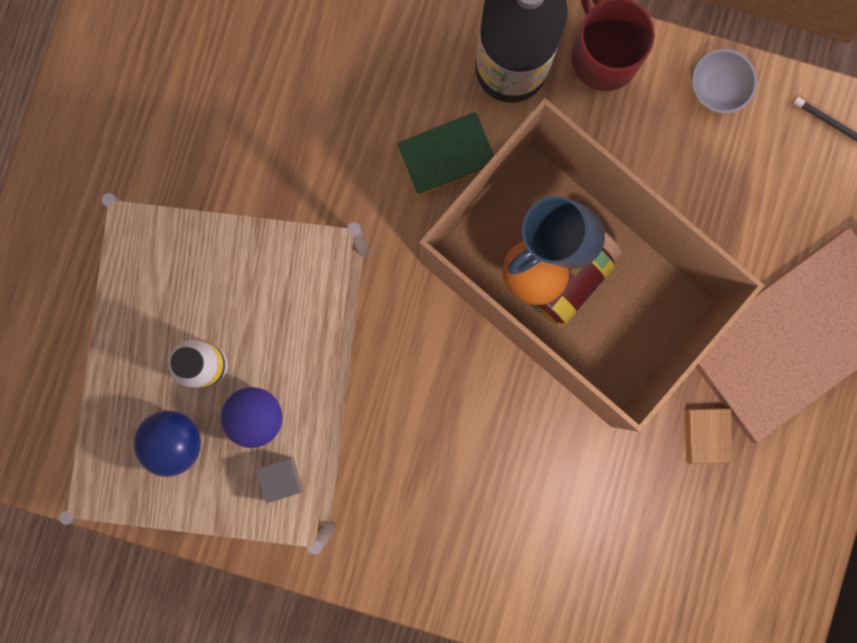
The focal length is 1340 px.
[request] How far is the block @ (x=708, y=436) from me, looking through this camera? Measure in m. Leave out the unit.
[reply] 1.57
[request] For this image, determine the depth of the mug @ (x=559, y=235). Measure in m. Leave out the unit.
[reply] 1.46
[request] What is the distance between the camera and the ball @ (x=167, y=444)? Measure in m. Leave out the unit.
[reply] 1.31
